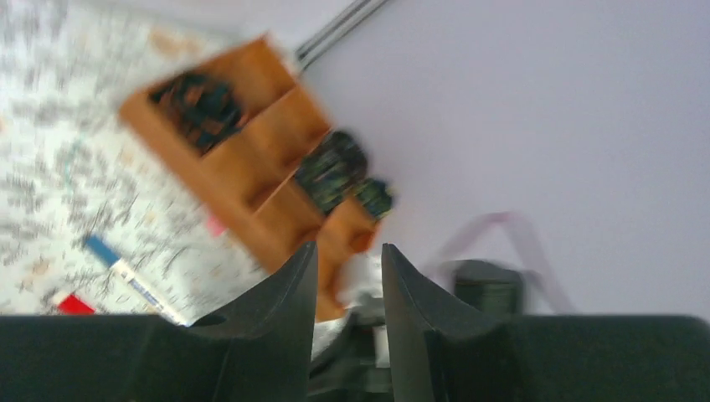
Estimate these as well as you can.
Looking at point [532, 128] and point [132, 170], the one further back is point [532, 128].
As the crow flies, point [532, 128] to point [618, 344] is 0.58 m.
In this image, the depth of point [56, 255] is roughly 0.30 m.
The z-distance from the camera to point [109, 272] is 0.32 m.
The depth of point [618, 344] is 0.03 m.
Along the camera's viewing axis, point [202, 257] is 0.40 m out.
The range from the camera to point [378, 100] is 0.67 m.
